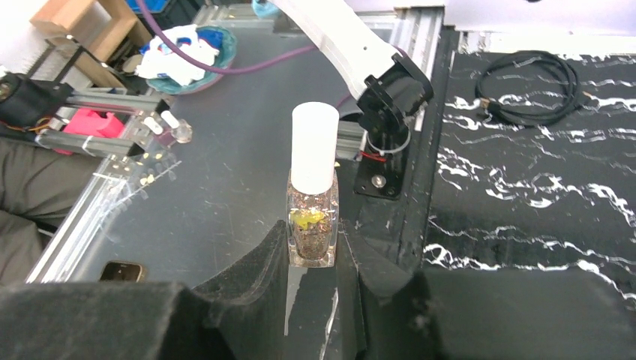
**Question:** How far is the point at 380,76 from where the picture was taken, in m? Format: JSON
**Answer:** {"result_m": 0.396}

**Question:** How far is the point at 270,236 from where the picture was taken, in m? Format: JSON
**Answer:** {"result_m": 0.113}

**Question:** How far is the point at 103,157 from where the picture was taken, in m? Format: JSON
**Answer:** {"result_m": 0.639}

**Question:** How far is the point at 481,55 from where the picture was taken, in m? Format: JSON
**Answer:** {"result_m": 0.559}

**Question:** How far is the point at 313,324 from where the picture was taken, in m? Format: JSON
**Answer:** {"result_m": 0.032}

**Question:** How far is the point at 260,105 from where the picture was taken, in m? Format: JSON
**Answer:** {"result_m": 0.619}

